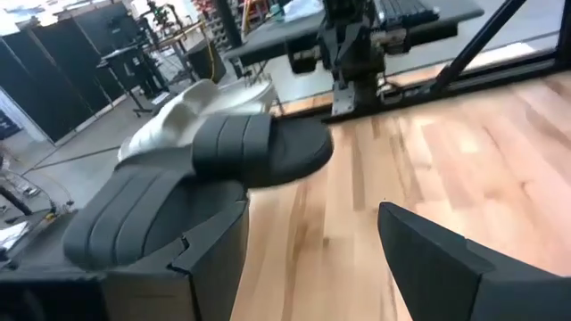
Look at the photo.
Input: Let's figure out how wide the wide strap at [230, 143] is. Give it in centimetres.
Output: 8.1 centimetres.
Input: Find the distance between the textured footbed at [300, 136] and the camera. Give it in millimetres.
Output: 327 millimetres.
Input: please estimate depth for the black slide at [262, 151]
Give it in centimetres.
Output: 29.2 centimetres.
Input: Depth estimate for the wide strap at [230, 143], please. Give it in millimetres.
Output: 298 millimetres.
